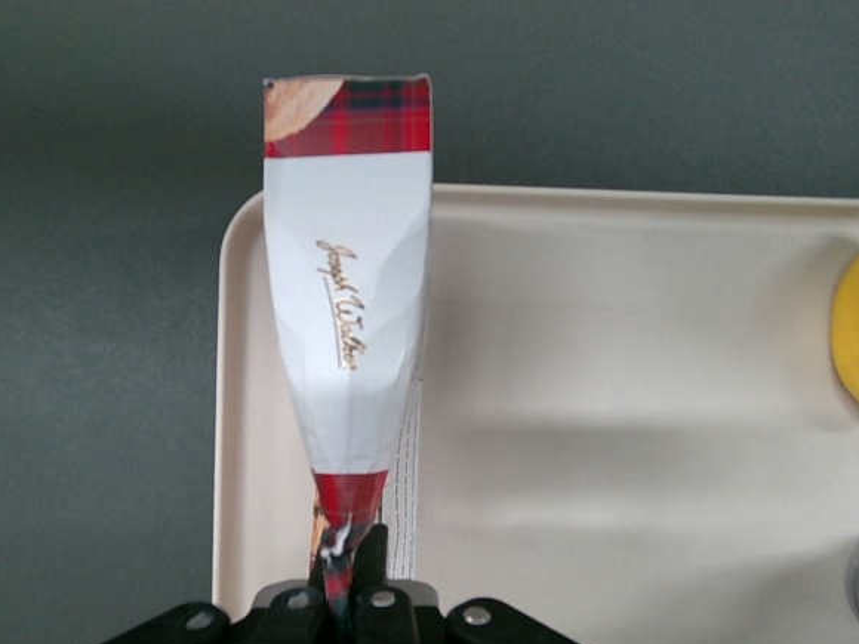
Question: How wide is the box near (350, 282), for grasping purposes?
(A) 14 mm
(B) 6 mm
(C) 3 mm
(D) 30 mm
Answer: D

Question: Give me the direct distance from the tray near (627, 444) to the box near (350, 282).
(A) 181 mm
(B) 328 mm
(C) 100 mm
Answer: A

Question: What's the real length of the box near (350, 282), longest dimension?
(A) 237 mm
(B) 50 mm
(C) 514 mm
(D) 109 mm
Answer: D

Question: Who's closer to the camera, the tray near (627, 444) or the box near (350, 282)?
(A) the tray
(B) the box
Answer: B

